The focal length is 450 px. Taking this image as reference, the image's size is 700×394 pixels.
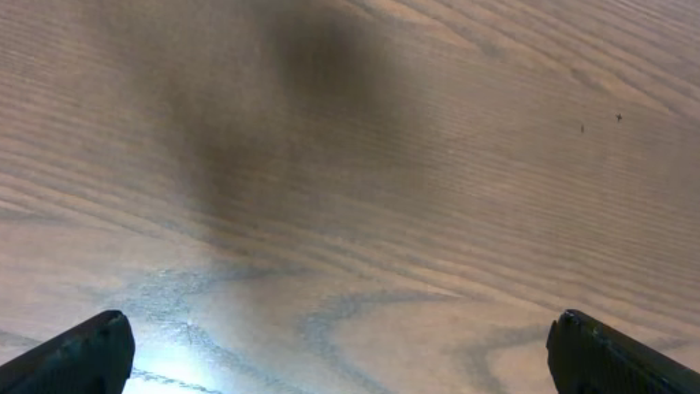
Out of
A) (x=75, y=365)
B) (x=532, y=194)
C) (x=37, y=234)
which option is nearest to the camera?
(x=75, y=365)

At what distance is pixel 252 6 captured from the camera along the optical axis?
0.29m

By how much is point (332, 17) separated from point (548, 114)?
17.9 centimetres

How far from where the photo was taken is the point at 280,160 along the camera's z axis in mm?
284

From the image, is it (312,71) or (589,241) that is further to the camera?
(589,241)

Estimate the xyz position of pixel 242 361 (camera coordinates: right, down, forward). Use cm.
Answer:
(-6.4, 9.7, 26.5)

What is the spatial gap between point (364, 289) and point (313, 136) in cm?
10.5

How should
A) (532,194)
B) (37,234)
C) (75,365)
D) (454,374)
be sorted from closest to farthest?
(75,365) → (37,234) → (454,374) → (532,194)

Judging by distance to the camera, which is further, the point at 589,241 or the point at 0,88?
the point at 589,241

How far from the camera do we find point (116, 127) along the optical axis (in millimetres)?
262

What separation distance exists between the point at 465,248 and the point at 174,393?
0.20 metres

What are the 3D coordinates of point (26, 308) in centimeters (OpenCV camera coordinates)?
(-17.7, 6.1, 24.1)

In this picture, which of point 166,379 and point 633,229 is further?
point 633,229

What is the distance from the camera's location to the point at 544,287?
320mm

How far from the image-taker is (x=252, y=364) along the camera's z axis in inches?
10.47

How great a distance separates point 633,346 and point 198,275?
233 mm

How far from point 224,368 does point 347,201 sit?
12.5 cm

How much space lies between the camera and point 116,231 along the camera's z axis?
25.6 centimetres

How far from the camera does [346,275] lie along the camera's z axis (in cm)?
28.6

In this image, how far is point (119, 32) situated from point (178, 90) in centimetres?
5.2

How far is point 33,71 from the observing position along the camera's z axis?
0.835ft

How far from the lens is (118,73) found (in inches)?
10.48

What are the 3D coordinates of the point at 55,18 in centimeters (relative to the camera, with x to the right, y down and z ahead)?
(-18.0, -10.9, 26.1)
